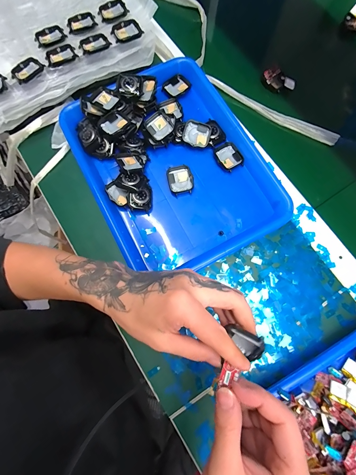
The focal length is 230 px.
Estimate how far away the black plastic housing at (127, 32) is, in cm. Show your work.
Endpoints: (111, 34), (138, 24)
True size ≈ 4.7 cm
Apparent size = √((138 - 111)² + (34 - 24)²) = 29 px
Depth = focal length × true size / apparent size = 230 × 4.7 / 29 = 37.3 cm
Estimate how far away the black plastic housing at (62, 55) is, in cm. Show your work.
Endpoints: (47, 60), (74, 49)
True size ≈ 4.7 cm
Apparent size = √((74 - 47)² + (60 - 49)²) = 29 px
Depth = focal length × true size / apparent size = 230 × 4.7 / 29 = 37.3 cm
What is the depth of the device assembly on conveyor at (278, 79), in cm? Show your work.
Endpoints: (262, 72), (294, 89)
True size ≈ 6.3 cm
Apparent size = √((294 - 262)² + (89 - 72)²) = 36 px
Depth = focal length × true size / apparent size = 230 × 6.3 / 36 = 40.2 cm
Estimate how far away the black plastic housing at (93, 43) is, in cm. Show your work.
Endpoints: (79, 47), (107, 38)
True size ≈ 4.8 cm
Apparent size = √((107 - 79)² + (47 - 38)²) = 29 px
Depth = focal length × true size / apparent size = 230 × 4.8 / 29 = 38.1 cm
